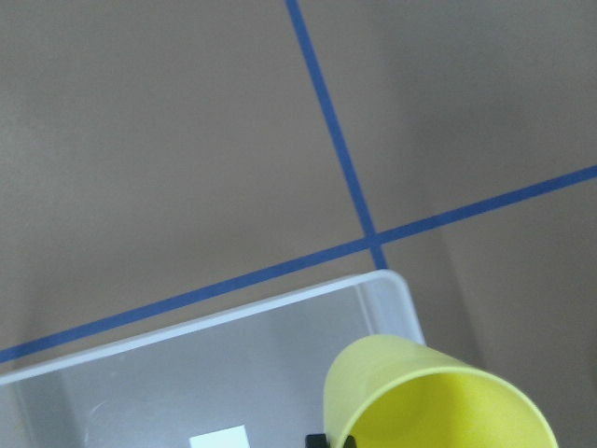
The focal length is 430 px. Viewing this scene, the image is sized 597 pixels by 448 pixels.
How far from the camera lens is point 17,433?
13.64 inches

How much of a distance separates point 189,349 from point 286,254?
0.110 metres

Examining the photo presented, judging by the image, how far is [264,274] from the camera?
0.355 m

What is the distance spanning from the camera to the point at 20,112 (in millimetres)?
357

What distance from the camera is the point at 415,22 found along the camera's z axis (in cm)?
36.7

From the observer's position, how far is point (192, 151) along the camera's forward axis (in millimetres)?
358

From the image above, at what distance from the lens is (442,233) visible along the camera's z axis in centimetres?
36.0

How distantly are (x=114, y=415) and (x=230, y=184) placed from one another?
209mm

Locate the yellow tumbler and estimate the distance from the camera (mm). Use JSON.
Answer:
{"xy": [439, 401], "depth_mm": 223}

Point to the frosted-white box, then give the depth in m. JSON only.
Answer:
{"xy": [187, 364], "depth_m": 0.351}

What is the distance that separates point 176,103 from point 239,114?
53 millimetres

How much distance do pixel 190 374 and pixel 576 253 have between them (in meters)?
0.333

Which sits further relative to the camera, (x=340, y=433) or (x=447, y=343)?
(x=447, y=343)

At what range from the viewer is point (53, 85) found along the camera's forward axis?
35.9 centimetres

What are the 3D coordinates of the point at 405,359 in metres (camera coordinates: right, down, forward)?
(0.045, 0.057, 0.185)

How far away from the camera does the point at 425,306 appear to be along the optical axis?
0.357 metres

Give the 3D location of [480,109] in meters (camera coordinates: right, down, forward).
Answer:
(0.153, -0.098, 0.365)

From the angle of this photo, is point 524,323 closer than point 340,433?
No
